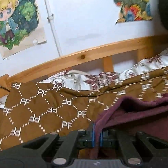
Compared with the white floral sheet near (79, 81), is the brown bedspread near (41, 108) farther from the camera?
no
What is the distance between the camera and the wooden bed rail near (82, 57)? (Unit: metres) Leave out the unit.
0.565
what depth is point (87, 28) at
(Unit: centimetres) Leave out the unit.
58.1
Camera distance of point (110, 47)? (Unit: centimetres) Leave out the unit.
56.4
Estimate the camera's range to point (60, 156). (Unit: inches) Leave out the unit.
2.4
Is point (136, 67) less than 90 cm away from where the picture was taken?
yes
